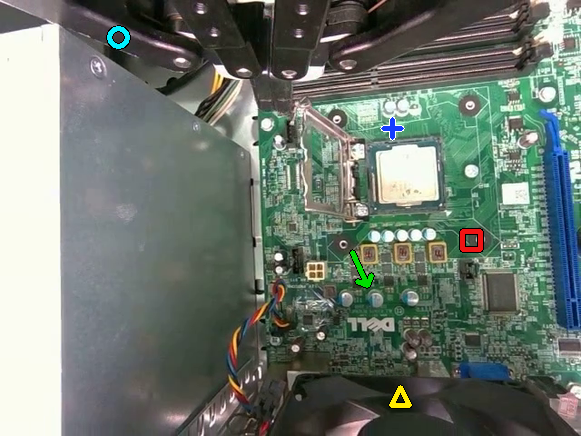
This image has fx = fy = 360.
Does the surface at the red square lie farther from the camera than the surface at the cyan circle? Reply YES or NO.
YES
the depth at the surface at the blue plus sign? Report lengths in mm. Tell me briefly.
About 211 millimeters.
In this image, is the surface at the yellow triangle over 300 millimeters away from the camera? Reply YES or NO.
NO
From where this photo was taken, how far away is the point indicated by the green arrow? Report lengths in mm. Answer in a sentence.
It's roughly 209 millimeters from the lens.
